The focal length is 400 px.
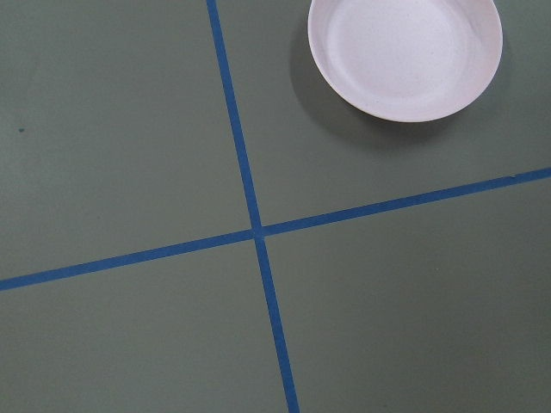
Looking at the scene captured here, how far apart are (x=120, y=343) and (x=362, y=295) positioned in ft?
0.787

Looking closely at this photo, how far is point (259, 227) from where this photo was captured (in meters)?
0.403

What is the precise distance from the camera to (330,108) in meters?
0.422

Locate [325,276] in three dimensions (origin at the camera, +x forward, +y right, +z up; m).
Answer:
(0.396, 0.050, -0.068)

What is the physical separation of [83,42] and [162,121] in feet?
0.410

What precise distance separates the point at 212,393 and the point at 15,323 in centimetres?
20.3

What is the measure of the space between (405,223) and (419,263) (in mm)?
42

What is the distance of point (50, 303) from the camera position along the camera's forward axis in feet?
1.275

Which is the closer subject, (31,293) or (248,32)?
(31,293)

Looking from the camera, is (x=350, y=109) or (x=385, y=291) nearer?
(x=385, y=291)

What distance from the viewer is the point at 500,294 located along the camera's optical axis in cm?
39.6

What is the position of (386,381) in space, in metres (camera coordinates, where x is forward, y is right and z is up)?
(0.383, 0.107, -0.166)

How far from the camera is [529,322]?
393 mm

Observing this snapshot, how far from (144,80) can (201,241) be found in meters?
0.182

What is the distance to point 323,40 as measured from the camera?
1.372ft

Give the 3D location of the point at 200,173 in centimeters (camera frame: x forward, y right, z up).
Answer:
(41.0, -7.7, 3.6)

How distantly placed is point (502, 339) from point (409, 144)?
0.699ft

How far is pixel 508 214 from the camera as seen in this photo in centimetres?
40.8

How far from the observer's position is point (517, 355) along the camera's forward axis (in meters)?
0.388

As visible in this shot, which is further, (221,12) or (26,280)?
(221,12)

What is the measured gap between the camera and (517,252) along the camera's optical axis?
15.85 inches
